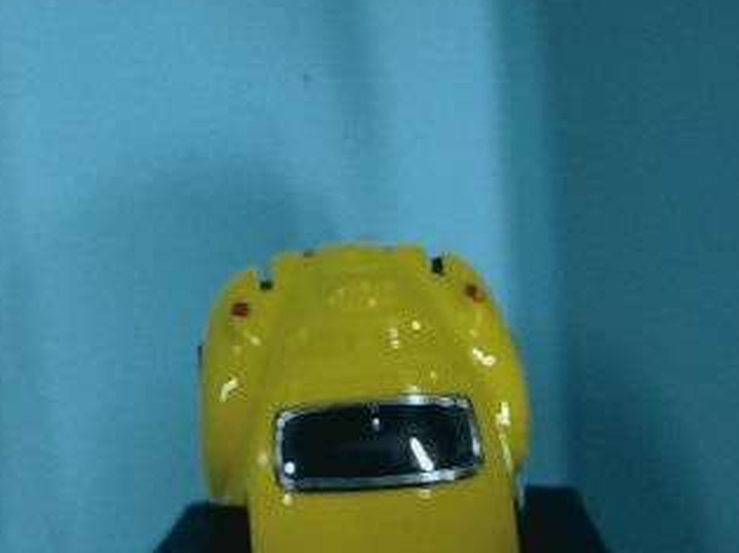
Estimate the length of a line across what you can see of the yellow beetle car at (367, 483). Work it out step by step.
Actual span ≈ 4.4 cm
Edge pixels: (208, 483), (516, 483)
Span in pixels = 516 − 208 = 308 px
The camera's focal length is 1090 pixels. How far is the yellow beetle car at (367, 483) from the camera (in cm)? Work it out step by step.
Distance = focal length × actual span / span in pixels = 1090 × 4.4 / 308 = 15.6 cm
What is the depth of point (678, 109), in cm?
19.6
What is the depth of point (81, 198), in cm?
19.9
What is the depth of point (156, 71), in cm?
19.5
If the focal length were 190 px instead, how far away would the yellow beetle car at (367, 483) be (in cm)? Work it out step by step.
Distance = focal length × actual span / span in pixels = 190 × 4.4 / 308 = 2.7 cm
